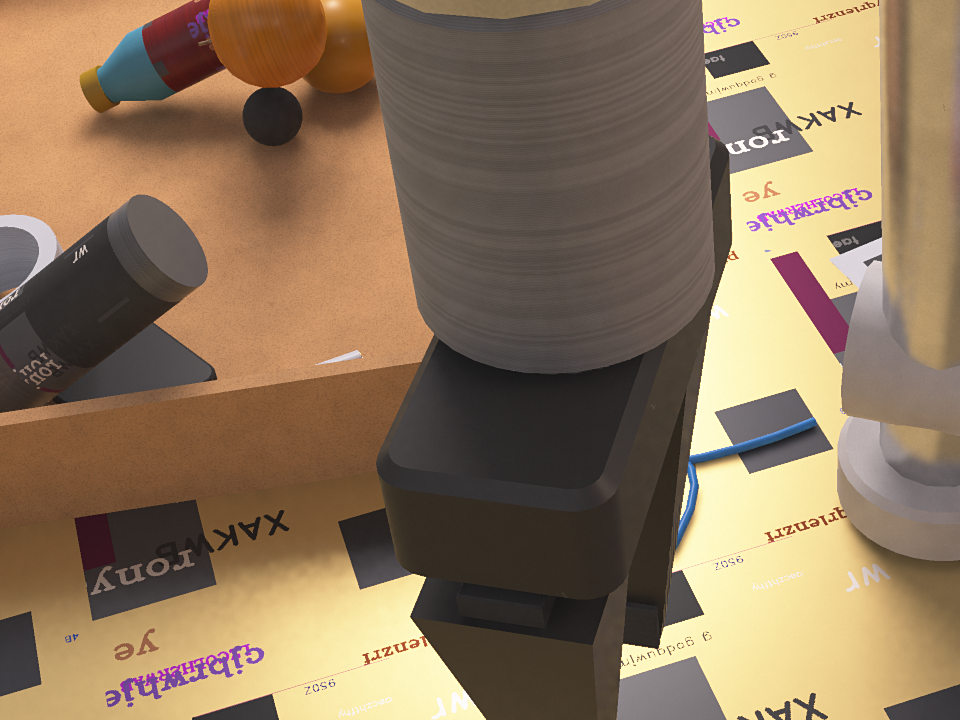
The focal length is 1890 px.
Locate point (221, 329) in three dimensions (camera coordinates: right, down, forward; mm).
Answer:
(-155, -18, 1130)

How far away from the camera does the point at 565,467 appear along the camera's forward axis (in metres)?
0.32

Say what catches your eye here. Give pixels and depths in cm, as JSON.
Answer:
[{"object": "bottle", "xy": [155, 60], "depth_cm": 126.5}]

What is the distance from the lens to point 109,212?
123.0 centimetres

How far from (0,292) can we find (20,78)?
0.25 m

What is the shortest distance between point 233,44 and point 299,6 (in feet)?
0.16

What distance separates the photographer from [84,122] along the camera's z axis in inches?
51.61

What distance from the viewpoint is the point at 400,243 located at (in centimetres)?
117.2

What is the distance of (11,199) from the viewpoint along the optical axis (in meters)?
1.25

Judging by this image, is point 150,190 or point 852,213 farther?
point 150,190

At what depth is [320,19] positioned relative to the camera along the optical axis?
1.20 meters

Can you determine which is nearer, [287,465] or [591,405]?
[591,405]

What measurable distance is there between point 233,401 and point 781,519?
0.955 feet

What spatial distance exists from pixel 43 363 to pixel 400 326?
0.705ft

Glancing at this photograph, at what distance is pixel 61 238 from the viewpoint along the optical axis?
1.22 meters

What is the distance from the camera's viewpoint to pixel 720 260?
0.39m

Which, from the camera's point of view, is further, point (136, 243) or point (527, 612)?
point (136, 243)

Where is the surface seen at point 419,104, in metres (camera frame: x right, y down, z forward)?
(-0.010, -0.042, 0.308)
